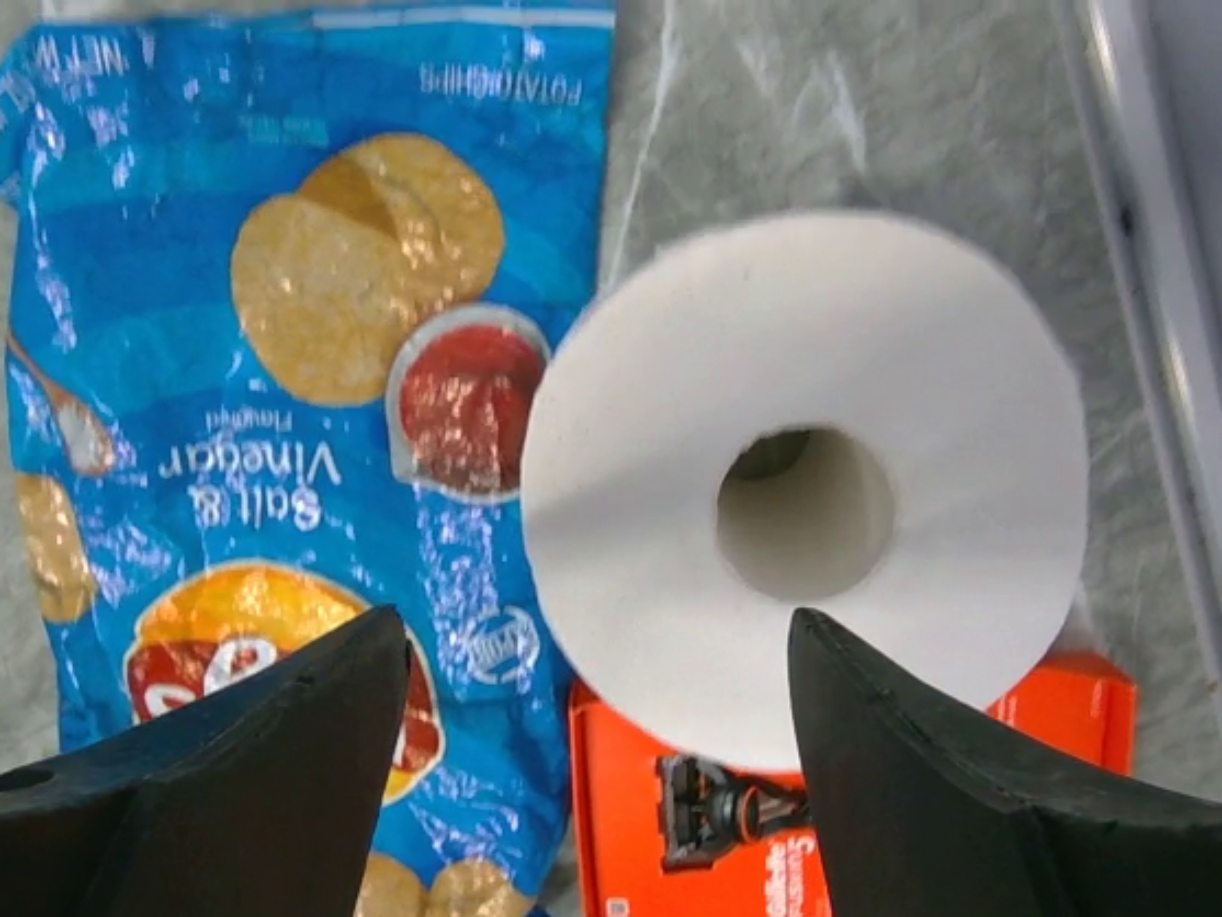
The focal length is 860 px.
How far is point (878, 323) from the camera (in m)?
0.153
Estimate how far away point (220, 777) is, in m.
0.081
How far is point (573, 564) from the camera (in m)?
0.168
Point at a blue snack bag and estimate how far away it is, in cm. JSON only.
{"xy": [308, 231], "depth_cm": 23.6}
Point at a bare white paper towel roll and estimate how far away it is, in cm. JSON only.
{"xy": [926, 516], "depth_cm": 16.2}
